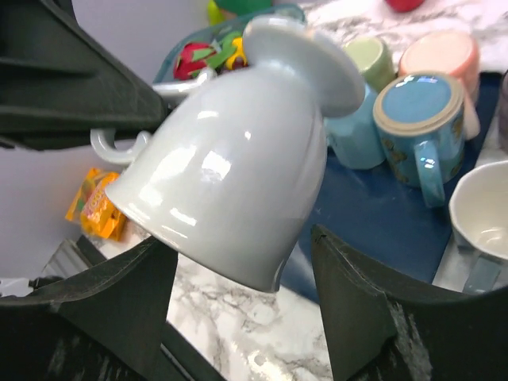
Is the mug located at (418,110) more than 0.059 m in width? yes
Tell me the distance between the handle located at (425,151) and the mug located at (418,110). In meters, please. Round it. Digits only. 0.04
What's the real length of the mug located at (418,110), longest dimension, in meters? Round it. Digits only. 0.13
